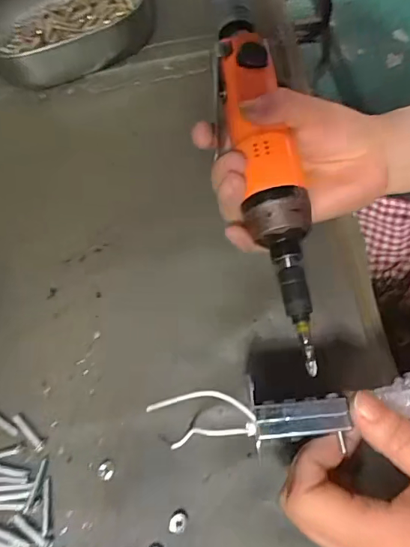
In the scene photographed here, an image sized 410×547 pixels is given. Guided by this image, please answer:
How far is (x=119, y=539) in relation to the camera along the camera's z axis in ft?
0.828

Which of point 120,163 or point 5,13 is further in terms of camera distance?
point 5,13

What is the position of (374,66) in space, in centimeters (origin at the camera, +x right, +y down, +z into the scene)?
(54.3, -66.4, 130.3)

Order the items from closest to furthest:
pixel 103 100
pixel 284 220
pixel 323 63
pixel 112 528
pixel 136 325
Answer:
pixel 284 220 < pixel 112 528 < pixel 136 325 < pixel 103 100 < pixel 323 63

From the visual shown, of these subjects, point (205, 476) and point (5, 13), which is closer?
point (205, 476)

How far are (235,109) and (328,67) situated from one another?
122.5 cm

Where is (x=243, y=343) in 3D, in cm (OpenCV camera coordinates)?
(2.5, 4.5, 28.2)

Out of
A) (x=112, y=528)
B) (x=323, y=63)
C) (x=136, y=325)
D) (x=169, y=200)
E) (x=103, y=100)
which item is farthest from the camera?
(x=323, y=63)

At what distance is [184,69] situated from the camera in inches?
14.55

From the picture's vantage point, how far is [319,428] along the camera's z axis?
20.9cm

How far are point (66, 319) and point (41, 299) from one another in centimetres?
2.6

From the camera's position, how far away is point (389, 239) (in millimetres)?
430

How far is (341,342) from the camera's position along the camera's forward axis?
275 mm

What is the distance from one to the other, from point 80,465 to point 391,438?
0.585 ft

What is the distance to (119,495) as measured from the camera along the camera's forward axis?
0.259 m

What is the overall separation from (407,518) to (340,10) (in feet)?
5.160

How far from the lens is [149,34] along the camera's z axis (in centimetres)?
38.5

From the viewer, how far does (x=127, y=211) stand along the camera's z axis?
0.333m

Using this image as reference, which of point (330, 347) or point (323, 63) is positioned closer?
point (330, 347)

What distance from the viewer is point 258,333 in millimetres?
284

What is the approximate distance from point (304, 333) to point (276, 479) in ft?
0.300

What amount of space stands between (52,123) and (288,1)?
113.7 cm

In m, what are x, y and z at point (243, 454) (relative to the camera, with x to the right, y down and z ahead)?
(0.023, 0.107, 0.260)
